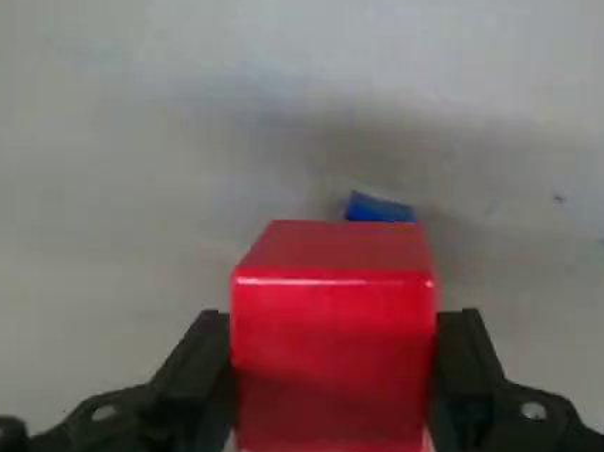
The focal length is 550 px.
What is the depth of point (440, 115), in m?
0.26
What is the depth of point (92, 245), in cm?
26.7
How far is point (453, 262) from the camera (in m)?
0.27
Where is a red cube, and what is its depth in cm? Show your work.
Location: (332, 299)
Edge pixels: (231, 337), (433, 341)
Size in pixels = sqrt((433 - 231)**2 + (341 - 337)**2) = 202 px
True size ~ 4.5 cm
Depth = focal length * true size / size in pixels = 550 * 4.5 / 202 = 12.3 cm
